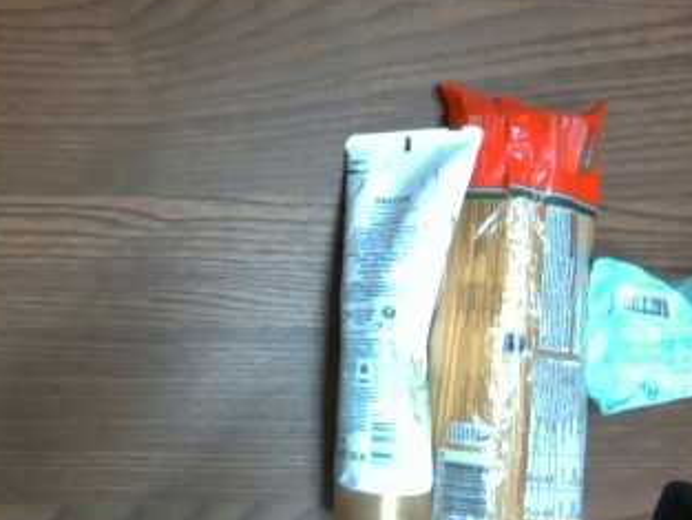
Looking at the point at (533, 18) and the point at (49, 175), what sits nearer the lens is the point at (49, 175).
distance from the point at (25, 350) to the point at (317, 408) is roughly 15.8cm
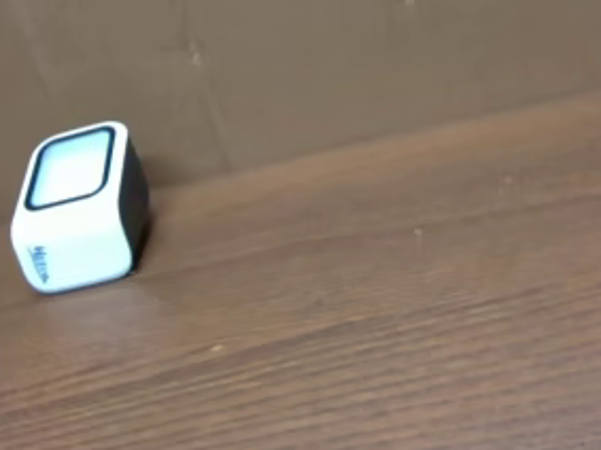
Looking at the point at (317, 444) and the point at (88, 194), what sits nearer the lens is the point at (317, 444).
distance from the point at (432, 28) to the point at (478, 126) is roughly 9.5cm
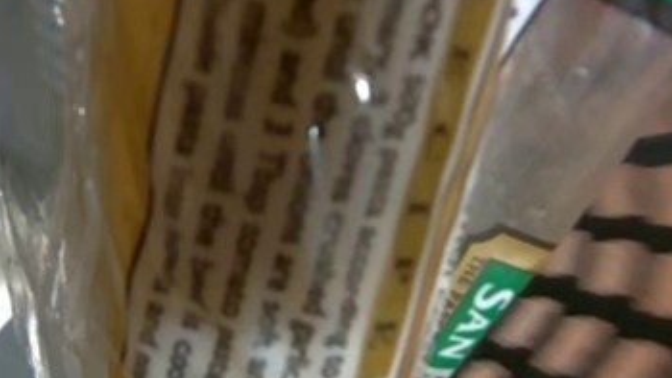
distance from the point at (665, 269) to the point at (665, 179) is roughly 2.7cm
